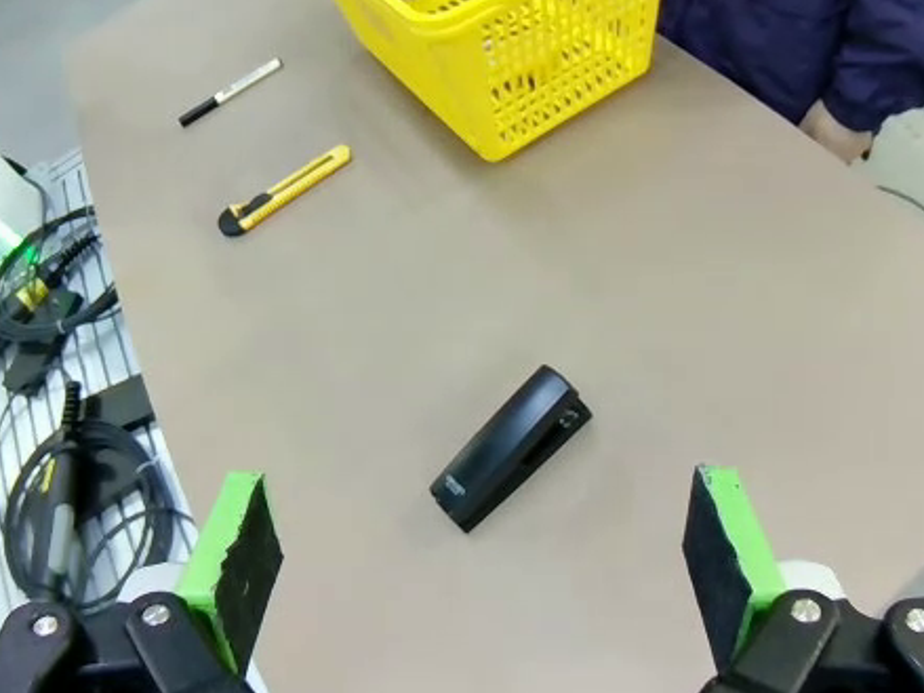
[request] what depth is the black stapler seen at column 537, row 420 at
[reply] Roughly 47.1 centimetres.
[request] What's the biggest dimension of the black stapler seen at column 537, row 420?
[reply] Roughly 11.3 centimetres.
